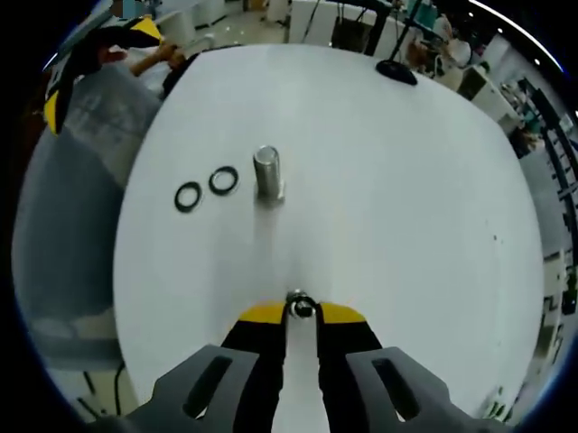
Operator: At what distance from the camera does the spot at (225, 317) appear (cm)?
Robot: 14.9 cm.
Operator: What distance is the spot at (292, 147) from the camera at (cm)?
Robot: 20.8 cm.
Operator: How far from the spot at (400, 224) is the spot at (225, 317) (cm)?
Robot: 20.3 cm.
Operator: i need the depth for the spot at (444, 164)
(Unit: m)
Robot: 0.229 m.
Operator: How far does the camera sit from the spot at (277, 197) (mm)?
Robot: 179 mm.
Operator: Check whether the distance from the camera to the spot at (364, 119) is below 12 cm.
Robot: No.
